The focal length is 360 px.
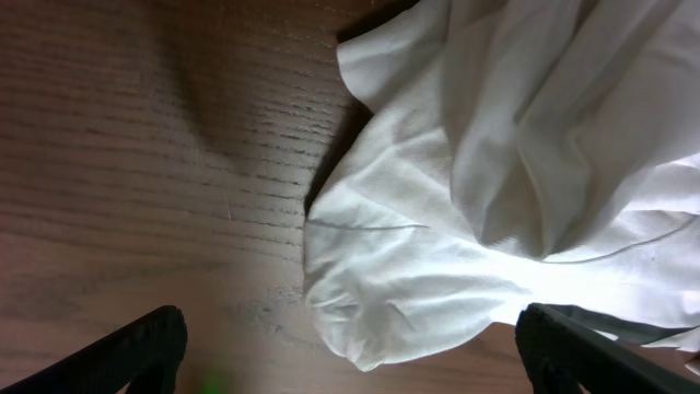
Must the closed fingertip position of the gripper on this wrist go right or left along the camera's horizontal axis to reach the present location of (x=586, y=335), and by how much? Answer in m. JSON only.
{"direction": "right", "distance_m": 0.050}

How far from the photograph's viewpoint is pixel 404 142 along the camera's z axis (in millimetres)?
106

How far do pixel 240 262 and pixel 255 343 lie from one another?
0.059 metres

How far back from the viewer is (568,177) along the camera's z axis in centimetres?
8.4

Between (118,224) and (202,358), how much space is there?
0.306ft

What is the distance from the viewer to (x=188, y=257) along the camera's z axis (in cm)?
15.0

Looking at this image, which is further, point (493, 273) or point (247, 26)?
point (493, 273)

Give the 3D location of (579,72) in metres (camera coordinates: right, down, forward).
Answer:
(0.056, -0.031, 0.087)

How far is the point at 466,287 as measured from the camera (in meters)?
0.154

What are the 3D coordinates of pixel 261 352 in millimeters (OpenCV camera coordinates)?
(-49, 84, 193)

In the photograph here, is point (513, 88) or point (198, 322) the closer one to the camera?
point (513, 88)

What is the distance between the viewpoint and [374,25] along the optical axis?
107 millimetres

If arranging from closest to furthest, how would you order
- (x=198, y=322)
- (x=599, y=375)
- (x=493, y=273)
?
(x=599, y=375)
(x=493, y=273)
(x=198, y=322)

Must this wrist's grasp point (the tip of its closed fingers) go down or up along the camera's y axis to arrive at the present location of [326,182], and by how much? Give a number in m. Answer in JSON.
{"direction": "up", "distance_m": 0.039}

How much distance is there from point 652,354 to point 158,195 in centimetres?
26.3

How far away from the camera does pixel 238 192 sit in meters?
0.135

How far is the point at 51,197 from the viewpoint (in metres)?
0.128

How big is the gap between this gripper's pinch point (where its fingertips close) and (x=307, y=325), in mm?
96

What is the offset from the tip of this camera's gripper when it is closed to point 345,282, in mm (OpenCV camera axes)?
(-2, 0, 45)

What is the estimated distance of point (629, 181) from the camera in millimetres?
79

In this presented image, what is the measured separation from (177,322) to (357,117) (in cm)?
8.2

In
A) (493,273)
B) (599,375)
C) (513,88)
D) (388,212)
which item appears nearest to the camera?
(599,375)

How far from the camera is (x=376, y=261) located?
14.0cm

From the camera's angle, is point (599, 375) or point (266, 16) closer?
point (599, 375)

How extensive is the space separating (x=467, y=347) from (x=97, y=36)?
224 millimetres

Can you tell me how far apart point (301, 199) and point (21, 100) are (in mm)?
93

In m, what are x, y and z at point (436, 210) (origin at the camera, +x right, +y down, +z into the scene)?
(0.027, 0.004, 0.114)
